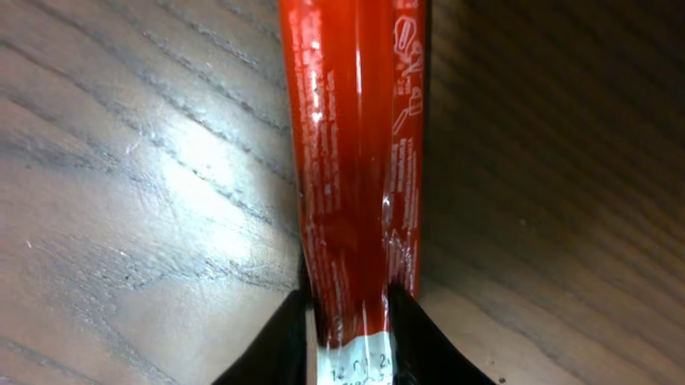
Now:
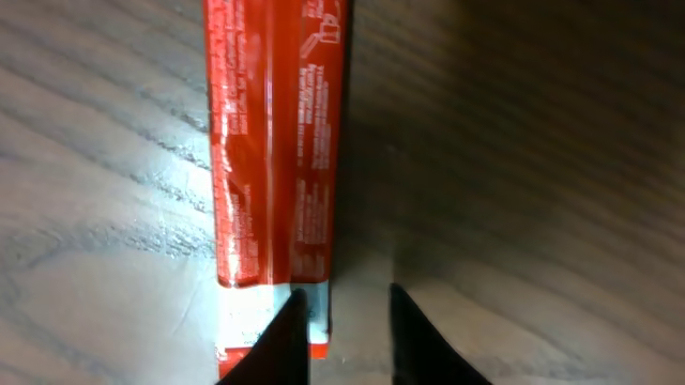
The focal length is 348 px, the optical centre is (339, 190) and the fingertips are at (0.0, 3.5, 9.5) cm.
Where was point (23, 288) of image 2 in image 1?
[124, 305]
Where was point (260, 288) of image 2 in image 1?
[358, 339]
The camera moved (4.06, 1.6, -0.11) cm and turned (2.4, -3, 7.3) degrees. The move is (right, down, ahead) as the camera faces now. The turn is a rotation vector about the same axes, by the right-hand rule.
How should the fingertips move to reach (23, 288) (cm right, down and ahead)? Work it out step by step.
Match in image 1: (124, 305)
Lens distortion: small
Corrected for the turn = (124, 305) rotated by (-2.4, 3, -7.3) degrees = (162, 343)
Disparity in x = 162 - 23 = 139 px
Pixels from centre = 162 - 339 = -177 px
Depth = (focal length × move right - pixels from centre × move ahead) / disparity = (348 × 4.06 - (-177) × (-0.11)) / 139 = (1412.88 - 19.47) / 139 = 1393.41 / 139 = 10.0 cm
Right of the camera = (x - centre x) × depth / focal length = (23 - 339) × 10.0 / 348 = -9.1 cm
Down from the camera = (y - centre y) × depth / focal length = (288 - 190) × 10.0 / 348 = 2.8 cm
From the fingertips = (right, down, depth) - fingertips = (-9.1, 2.8, 10.0) - (0.0, 3.5, 9.5) = (-9.1, -0.7, 0.5) cm
Between the fingers? no
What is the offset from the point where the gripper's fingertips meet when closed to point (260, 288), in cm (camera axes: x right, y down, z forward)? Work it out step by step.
Match in image 1: (358, 339)
Lens distortion: small
Corrected for the turn = (358, 339) rotated by (-2.4, 3, -7.3) degrees = (397, 353)
Disparity in x = 397 - 260 = 137 px
Pixels from centre = 397 - 339 = 58 px
Depth = (focal length × move right - pixels from centre × move ahead) / disparity = (348 × 4.06 - 58 × (-0.11)) / 137 = (1412.88 - (-6.38)) / 137 = 1419.26 / 137 = 10.4 cm
Right of the camera = (x - centre x) × depth / focal length = (260 - 339) × 10.4 / 348 = -2.4 cm
Down from the camera = (y - centre y) × depth / focal length = (288 - 190) × 10.4 / 348 = 2.9 cm
From the fingertips = (right, down, depth) - fingertips = (-2.4, 2.9, 10.4) - (0.0, 3.5, 9.5) = (-2.4, -0.6, 0.9) cm
Between the fingers? maybe
